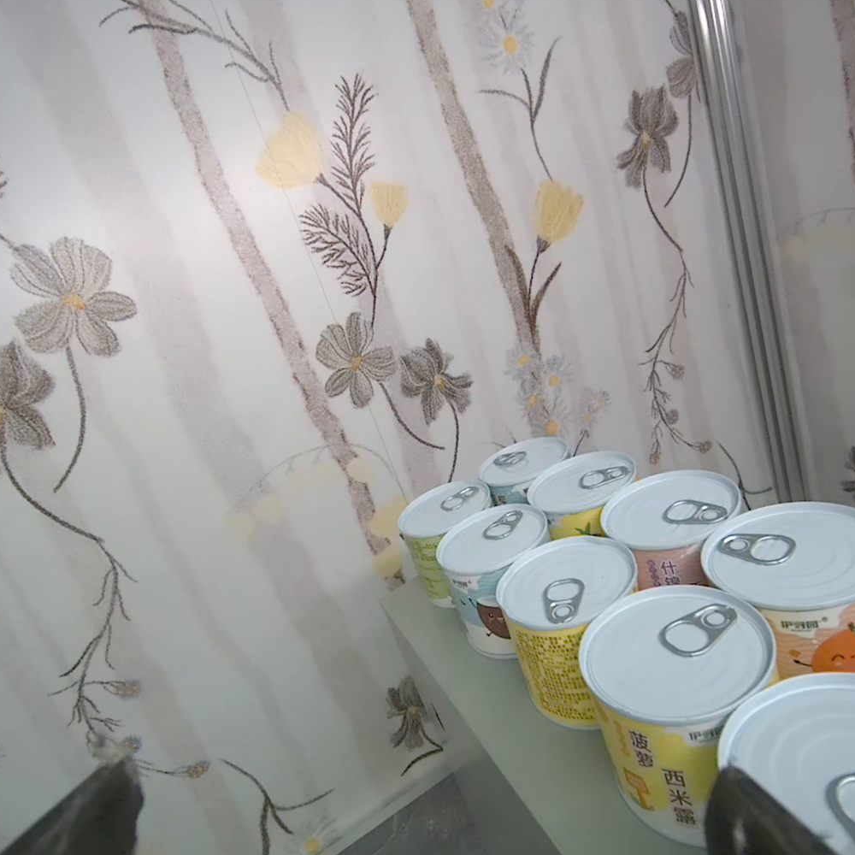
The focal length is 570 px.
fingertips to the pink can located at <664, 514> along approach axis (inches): 8
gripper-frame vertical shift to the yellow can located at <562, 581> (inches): down: 4
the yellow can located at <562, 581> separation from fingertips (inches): 9
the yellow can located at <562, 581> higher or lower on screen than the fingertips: higher
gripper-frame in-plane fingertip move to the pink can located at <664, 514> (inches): right: 6, down: 3
